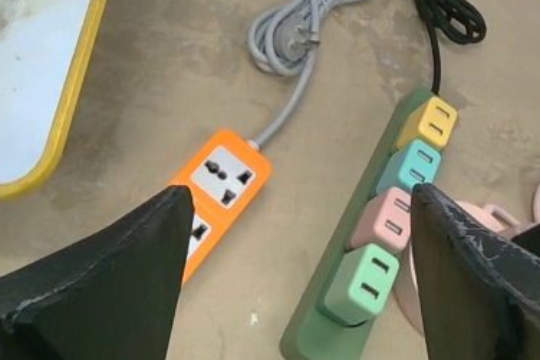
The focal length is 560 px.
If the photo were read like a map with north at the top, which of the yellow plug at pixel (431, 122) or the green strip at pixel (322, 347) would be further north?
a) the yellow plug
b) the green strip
a) the yellow plug
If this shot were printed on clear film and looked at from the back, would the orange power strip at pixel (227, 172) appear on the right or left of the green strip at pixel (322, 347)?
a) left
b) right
b) right
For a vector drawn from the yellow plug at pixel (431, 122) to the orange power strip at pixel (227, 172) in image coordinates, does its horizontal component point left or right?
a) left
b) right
a) left
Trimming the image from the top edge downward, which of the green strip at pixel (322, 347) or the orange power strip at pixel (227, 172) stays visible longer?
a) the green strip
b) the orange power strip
a) the green strip
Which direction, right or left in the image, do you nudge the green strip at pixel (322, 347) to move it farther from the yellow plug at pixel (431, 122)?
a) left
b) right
a) left
